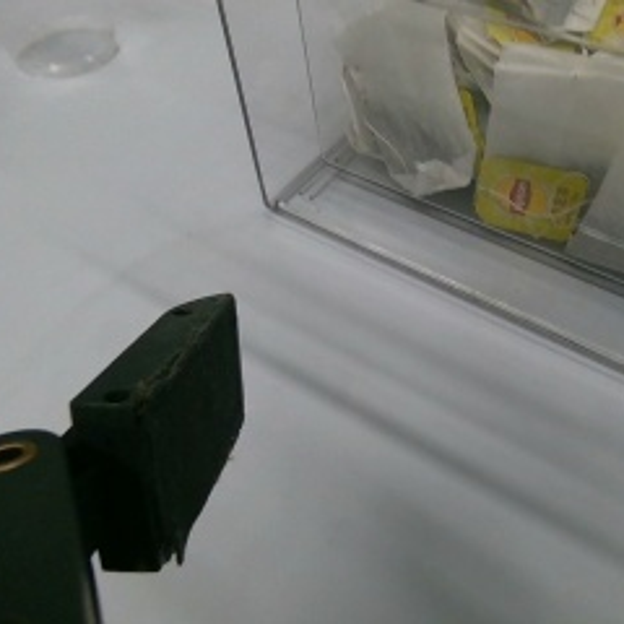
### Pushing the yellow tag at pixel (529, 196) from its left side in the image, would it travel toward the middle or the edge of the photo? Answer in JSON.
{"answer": "the edge"}

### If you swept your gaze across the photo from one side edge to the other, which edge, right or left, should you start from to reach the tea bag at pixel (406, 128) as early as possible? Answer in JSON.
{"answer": "right"}

